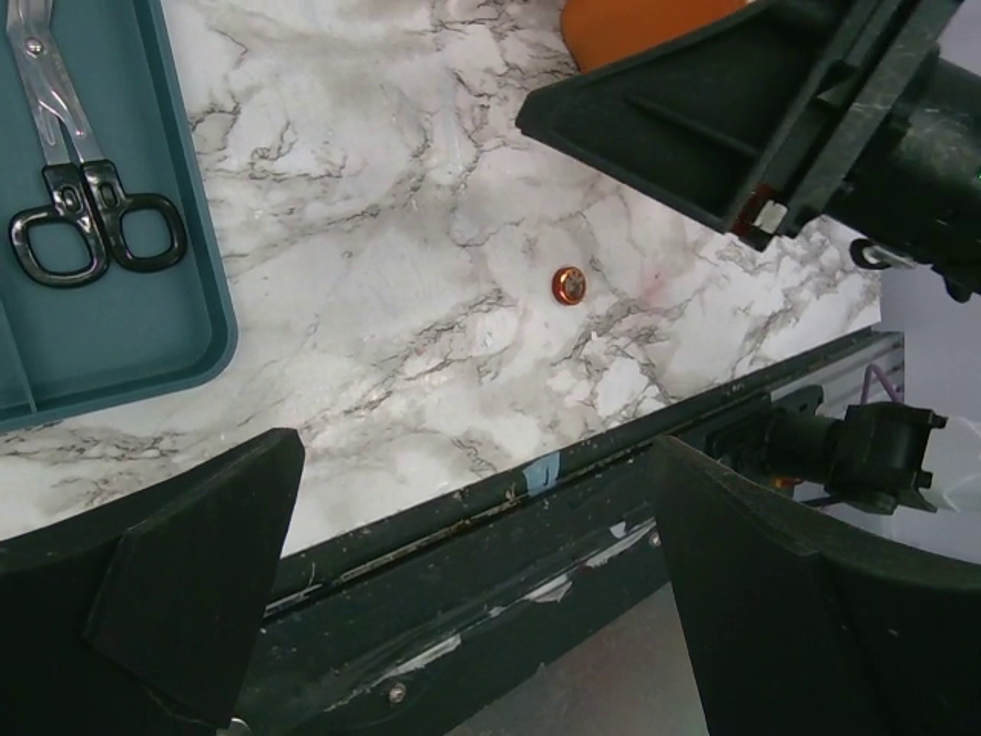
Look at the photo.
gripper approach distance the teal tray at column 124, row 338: 9.8 cm
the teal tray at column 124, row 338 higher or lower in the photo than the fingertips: higher
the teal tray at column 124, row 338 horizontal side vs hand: left
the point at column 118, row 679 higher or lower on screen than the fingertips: lower
